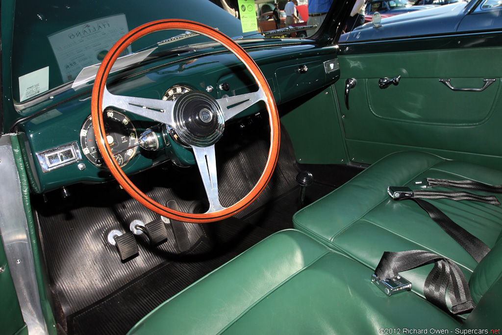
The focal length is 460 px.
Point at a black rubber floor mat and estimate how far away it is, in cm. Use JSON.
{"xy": [117, 211], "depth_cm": 146.8}
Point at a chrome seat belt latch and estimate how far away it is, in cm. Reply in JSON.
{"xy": [391, 284], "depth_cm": 85.6}
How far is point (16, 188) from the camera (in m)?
0.88
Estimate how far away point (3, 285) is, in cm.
87.3
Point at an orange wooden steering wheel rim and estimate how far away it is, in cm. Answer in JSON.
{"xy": [106, 146], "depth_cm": 81.5}
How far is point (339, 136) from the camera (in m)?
1.74
